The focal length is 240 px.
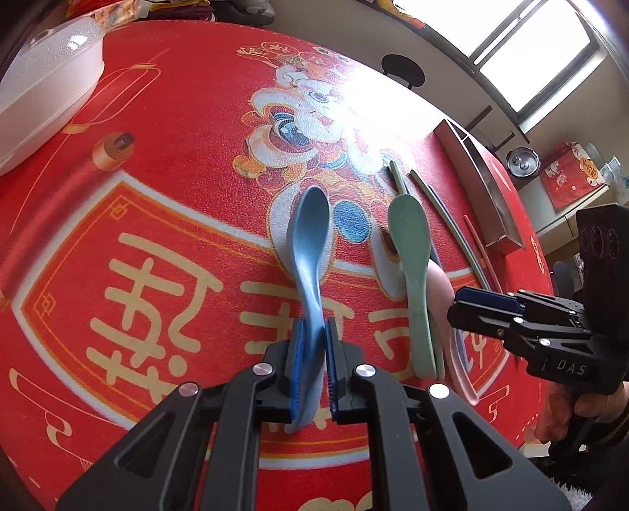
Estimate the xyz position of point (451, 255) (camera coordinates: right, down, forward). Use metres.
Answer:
(0.152, -0.007, 0.234)

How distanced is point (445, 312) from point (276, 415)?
15.8 centimetres

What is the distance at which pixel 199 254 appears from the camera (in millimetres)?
132

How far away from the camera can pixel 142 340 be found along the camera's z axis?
100 millimetres

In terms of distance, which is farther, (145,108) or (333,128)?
(333,128)

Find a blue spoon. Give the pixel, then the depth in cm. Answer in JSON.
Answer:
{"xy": [310, 244], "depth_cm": 14.6}

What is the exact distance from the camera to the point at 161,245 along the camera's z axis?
12.4 cm

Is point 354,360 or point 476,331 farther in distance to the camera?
point 476,331

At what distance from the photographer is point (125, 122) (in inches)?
5.54

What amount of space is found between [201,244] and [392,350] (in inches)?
5.75

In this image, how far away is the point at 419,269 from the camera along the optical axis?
0.17 metres

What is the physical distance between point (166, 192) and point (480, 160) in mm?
515

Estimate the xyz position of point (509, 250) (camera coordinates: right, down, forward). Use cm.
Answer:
(31.2, -1.8, 29.0)

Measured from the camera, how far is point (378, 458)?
0.04 meters

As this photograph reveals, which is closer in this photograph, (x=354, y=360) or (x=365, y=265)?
(x=354, y=360)

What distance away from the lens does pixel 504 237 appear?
0.25 metres

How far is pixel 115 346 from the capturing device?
91 millimetres

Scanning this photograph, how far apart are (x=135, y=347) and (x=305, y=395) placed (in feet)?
0.31
